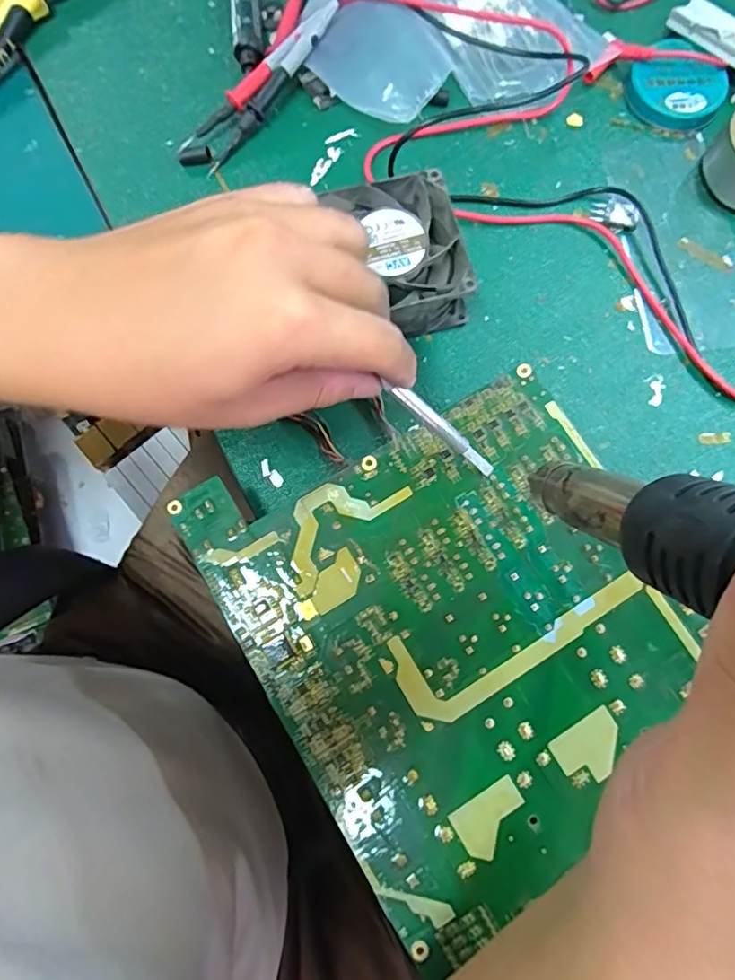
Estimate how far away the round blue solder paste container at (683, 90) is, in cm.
36.2
